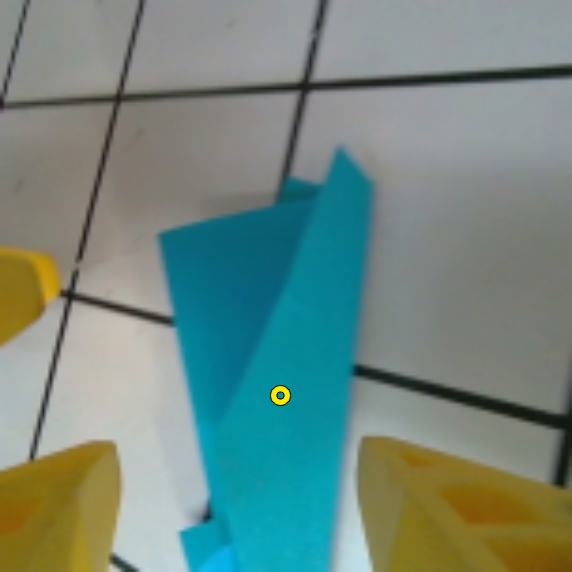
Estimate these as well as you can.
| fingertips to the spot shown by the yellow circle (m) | 0.041 |
